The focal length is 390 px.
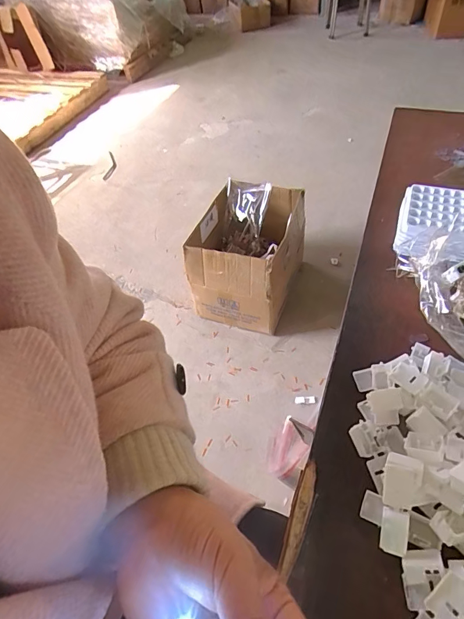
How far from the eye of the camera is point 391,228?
48.7 centimetres

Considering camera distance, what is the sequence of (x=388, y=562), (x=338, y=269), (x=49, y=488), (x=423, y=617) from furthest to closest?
(x=338, y=269) → (x=388, y=562) → (x=423, y=617) → (x=49, y=488)

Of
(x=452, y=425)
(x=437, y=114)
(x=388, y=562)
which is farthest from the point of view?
(x=437, y=114)

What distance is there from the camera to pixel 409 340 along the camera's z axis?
15.14 inches

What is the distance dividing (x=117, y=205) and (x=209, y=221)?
767mm

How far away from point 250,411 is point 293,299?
50.3cm

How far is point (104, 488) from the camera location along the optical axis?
22.7 centimetres

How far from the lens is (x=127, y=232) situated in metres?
1.70

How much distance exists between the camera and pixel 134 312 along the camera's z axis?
36.3cm

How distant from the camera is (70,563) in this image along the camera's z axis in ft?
0.71

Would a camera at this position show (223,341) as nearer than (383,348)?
No

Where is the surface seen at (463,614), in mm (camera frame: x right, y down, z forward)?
(137, 181, 234)

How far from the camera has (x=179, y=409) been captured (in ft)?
1.00

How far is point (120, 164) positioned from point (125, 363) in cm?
195.5

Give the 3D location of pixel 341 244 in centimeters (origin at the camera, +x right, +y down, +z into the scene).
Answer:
(42.4, -25.1, 150.1)

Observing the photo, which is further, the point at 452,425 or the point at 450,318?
the point at 450,318

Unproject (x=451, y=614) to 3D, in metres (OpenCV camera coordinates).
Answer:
(0.132, 0.183, 0.237)

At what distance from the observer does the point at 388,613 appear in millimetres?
258

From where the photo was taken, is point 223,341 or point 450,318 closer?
point 450,318

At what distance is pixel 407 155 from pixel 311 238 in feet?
3.61

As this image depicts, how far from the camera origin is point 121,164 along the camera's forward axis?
2044 millimetres

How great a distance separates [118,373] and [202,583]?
6.36 inches

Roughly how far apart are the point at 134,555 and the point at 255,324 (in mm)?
1047
